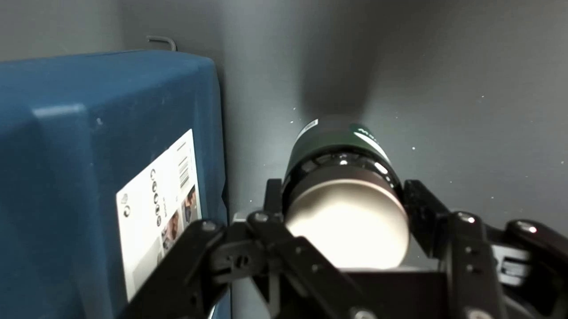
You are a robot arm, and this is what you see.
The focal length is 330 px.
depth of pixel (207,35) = 29.3 cm
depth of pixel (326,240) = 13.9 cm
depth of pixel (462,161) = 32.9 cm
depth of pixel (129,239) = 13.9 cm
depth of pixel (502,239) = 11.8 cm
